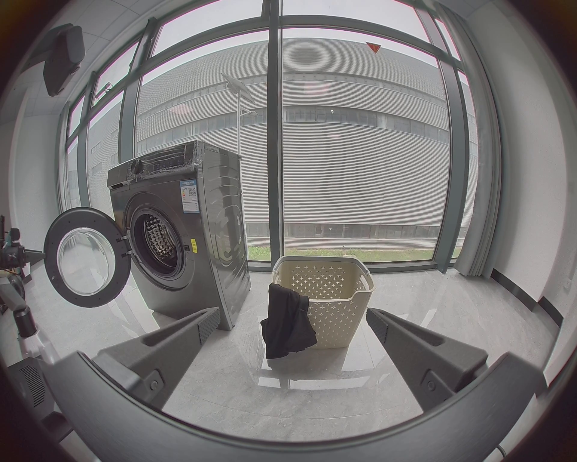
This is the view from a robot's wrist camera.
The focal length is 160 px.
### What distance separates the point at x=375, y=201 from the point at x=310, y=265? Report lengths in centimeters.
72.8 cm

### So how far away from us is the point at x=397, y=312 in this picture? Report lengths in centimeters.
73.9 cm

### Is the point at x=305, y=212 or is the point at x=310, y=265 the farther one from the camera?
The point at x=305, y=212

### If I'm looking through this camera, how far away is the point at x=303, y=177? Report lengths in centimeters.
103.0 cm

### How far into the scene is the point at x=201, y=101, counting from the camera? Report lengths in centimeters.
88.6 cm

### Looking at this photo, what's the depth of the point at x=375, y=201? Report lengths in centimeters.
104.5 cm

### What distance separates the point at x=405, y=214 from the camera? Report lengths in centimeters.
105.6 cm

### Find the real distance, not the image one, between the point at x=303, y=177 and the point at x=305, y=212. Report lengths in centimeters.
25.1 cm

